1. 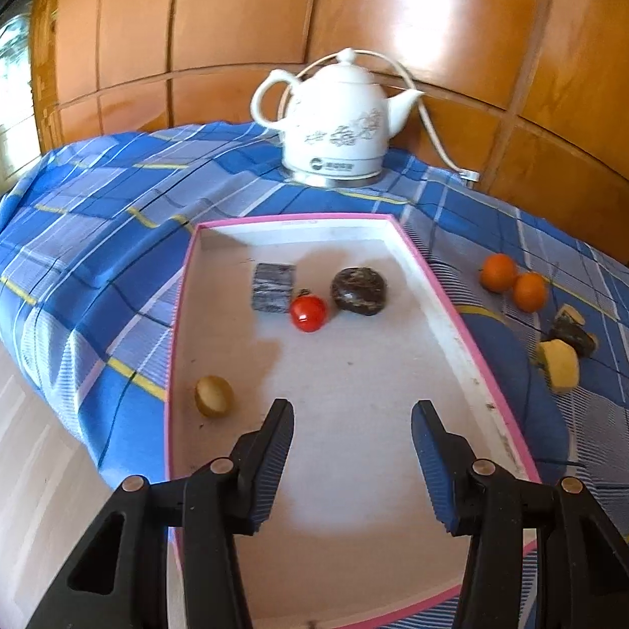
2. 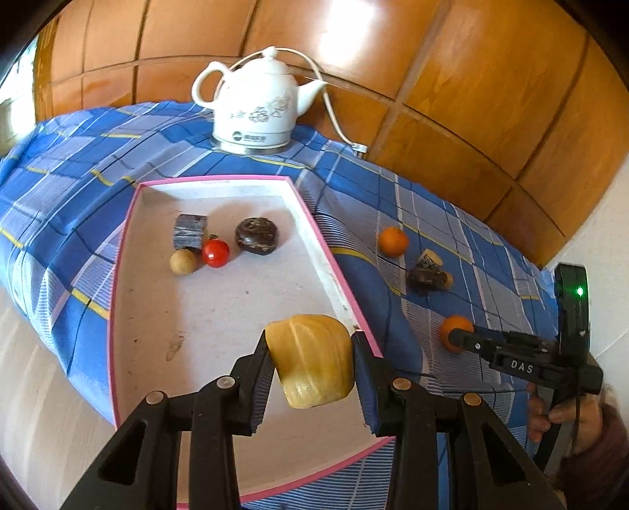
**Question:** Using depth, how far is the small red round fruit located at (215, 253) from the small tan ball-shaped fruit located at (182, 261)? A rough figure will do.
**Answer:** 0.03 metres

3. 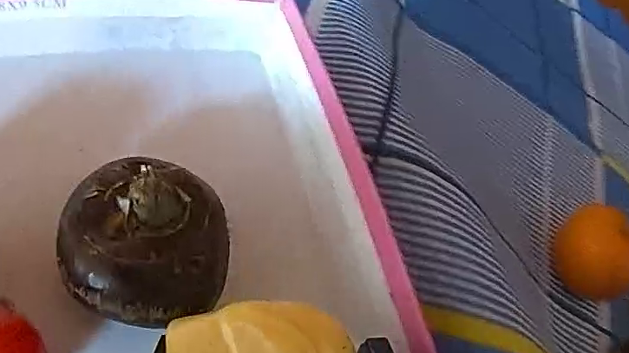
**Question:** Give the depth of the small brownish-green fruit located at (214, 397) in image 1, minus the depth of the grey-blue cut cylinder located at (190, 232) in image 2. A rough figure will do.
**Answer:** -0.03 metres

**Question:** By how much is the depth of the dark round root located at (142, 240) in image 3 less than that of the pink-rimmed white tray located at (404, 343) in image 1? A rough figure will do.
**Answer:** 0.10 metres

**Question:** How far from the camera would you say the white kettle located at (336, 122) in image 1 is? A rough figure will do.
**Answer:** 0.32 metres

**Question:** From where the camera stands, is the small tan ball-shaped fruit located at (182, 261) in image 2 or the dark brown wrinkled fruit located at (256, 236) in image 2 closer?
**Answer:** the small tan ball-shaped fruit

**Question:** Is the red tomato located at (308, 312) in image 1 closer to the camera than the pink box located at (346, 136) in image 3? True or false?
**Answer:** false

